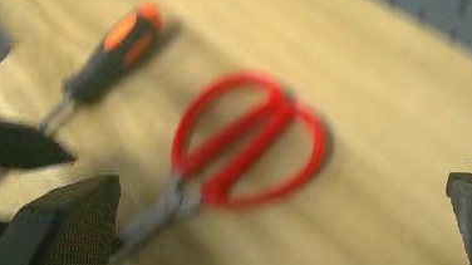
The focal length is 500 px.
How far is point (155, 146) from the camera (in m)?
0.33
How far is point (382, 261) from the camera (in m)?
0.26
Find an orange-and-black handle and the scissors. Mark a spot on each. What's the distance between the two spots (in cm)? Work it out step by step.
Orange-and-black handle: pixel (132, 37), depth ≈ 36.3 cm
Scissors: pixel (269, 118), depth ≈ 32.3 cm
Gap across the image ≈ 11.5 cm
Depth gap = 36.3 - 32.3 = 4.0 cm
Distance = sqrt(gap across the image^2 + depth gap^2) = sqrt(11.5^2 + 4.0^2) = 12.2 cm
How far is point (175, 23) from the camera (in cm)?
39.3
